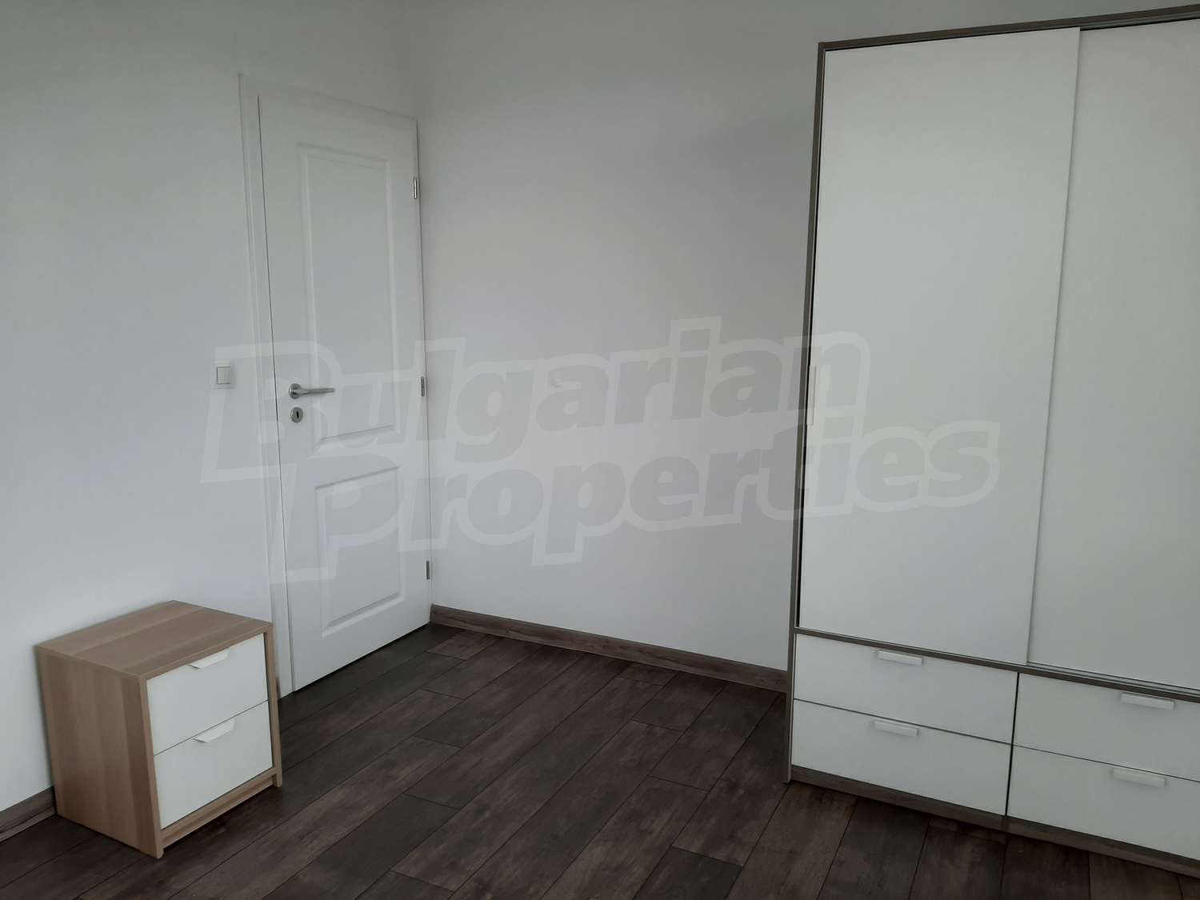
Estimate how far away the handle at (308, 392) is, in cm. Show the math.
Opposite edges: (288, 391), (334, 391)
True size ≈ 16.2 cm
Apparent size = 334 - 288 = 46 px
Focal length ≈ 900 px
Distance from the camera = focal length · true size / apparent size = 900 · 16.2 / 46 = 317.0 cm
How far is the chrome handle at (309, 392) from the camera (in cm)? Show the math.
Opposite edges: (287, 391), (334, 391)
True size ≈ 16.3 cm
Apparent size = 334 - 287 = 47 px
Distance from the camera = focal length · true size / apparent size = 900 · 16.3 / 47 = 312.1 cm
